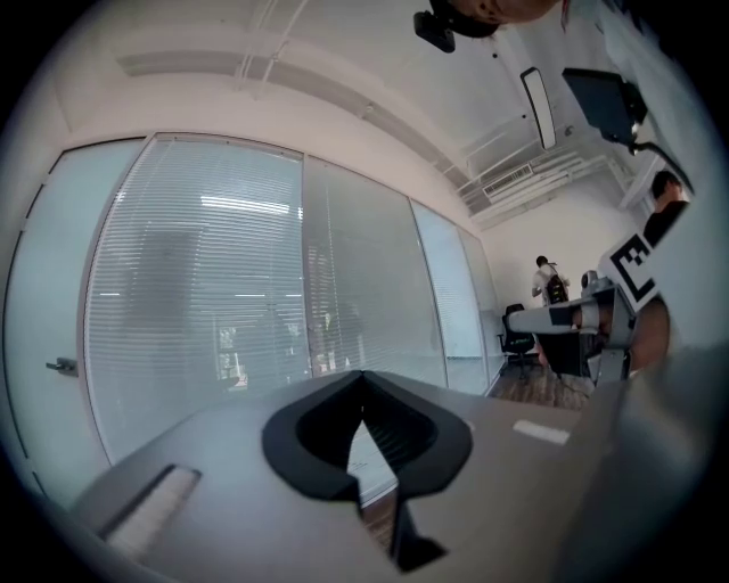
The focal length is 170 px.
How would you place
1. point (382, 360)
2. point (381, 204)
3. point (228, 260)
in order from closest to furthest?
1. point (228, 260)
2. point (382, 360)
3. point (381, 204)

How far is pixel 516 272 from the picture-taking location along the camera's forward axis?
179.8 cm

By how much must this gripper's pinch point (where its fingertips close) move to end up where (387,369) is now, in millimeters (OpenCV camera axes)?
(107, 324, 662)

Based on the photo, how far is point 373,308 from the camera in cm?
81.8

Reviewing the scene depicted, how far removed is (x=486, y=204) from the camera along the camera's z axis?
2.010m

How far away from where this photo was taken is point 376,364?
74.7cm

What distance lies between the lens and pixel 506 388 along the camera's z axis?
1.240m

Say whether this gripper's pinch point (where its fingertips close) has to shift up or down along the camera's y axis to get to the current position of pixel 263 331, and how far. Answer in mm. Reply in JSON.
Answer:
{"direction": "down", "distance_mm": 92}

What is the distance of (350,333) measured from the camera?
724 mm

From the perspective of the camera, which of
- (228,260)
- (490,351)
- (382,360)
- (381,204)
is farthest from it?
(490,351)

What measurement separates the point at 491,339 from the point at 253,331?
80.77 inches

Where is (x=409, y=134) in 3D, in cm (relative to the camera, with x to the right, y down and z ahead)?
(50.8, -173.5, 148.7)

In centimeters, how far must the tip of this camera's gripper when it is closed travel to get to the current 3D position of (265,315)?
58.2

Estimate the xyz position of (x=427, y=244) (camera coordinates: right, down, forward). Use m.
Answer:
(0.484, -0.353, 1.233)

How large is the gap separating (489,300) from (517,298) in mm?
503

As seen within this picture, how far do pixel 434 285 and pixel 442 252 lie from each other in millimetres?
382

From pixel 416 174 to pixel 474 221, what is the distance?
1281 millimetres

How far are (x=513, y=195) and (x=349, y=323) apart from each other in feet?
8.300

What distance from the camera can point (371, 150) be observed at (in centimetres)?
120.0

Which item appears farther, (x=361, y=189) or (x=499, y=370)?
(x=499, y=370)

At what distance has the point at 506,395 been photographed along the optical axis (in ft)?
3.766

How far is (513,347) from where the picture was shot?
1.554m

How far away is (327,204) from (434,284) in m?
0.853

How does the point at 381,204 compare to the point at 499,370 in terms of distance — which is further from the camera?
the point at 499,370

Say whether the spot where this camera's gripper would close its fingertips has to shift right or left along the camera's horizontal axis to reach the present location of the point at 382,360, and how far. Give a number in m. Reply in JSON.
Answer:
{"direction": "right", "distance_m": 0.078}

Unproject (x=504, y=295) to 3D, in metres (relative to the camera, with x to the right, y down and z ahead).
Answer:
(1.859, 0.064, 1.910)

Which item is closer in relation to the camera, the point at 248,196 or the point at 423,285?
the point at 248,196
